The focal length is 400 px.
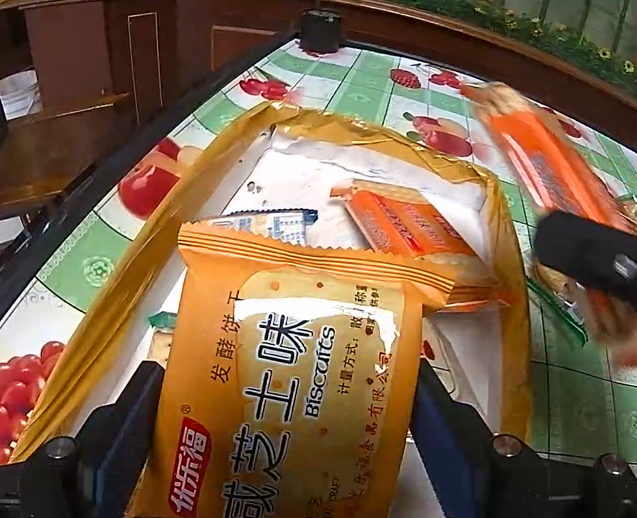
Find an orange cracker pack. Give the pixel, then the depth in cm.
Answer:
(407, 224), 22.1 cm

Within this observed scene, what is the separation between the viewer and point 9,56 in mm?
1291

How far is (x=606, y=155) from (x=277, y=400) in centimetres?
60.9

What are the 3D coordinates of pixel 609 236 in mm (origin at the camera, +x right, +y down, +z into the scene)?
(82, -6, 91)

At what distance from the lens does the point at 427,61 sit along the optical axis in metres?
0.561

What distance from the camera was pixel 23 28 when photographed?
1249mm

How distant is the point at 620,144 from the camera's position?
526 mm

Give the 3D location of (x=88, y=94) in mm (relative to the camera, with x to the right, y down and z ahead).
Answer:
(-832, -611, 1214)

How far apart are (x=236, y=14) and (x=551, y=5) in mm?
1040

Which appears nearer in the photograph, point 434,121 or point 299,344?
point 299,344

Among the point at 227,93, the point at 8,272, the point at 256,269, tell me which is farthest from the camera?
the point at 227,93

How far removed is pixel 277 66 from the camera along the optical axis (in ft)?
1.489

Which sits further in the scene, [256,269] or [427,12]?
[427,12]

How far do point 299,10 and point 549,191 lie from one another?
122.4cm

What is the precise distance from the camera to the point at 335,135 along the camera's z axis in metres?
0.288

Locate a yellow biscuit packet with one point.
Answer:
(296, 407)

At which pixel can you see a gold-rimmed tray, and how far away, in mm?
(94, 328), 142 mm

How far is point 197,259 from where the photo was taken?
0.110 m

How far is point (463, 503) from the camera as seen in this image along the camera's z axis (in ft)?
0.222

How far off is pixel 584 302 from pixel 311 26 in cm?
53.0

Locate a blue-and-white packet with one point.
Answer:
(270,227)
